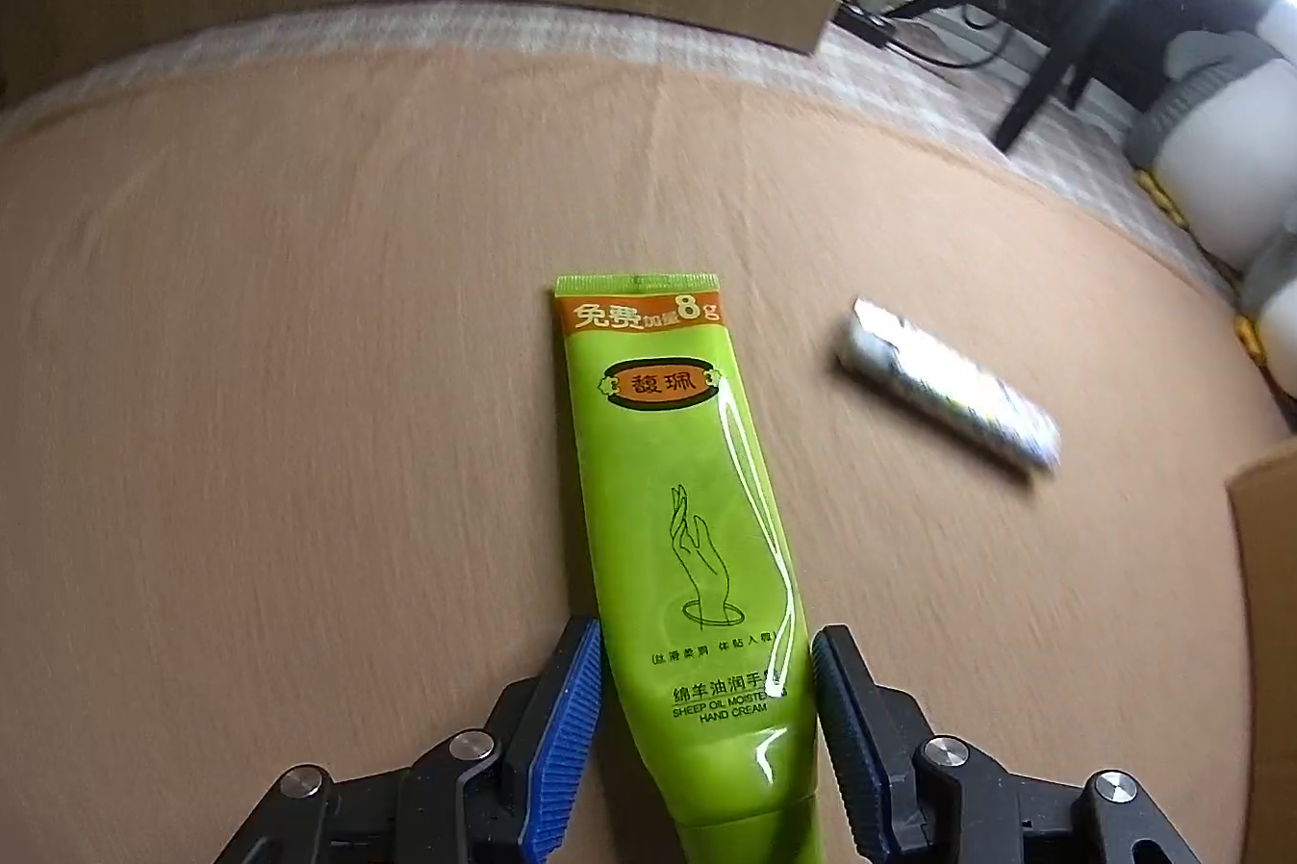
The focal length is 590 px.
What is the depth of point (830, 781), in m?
0.13
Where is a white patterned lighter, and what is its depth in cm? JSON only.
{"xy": [948, 381], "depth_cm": 16.7}
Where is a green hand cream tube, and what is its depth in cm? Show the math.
Pixel: (696, 582)
Edge pixels: (596, 602), (794, 572)
Size in pixels = √((794 - 596)² + (602 - 572)²) = 200 px
True size ≈ 4.1 cm
Depth = focal length · true size / size in pixels = 590 · 4.1 / 200 = 12.1 cm
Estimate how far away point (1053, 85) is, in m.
0.23
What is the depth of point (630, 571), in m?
0.12
